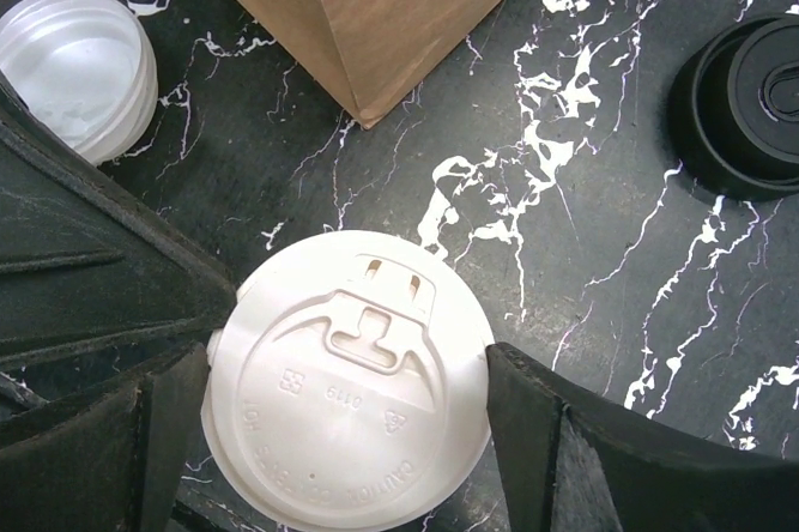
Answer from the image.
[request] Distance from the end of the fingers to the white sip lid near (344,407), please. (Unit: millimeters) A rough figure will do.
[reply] approx 15 mm
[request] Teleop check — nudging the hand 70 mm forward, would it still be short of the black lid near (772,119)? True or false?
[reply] true
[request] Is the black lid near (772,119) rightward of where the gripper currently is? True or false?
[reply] true
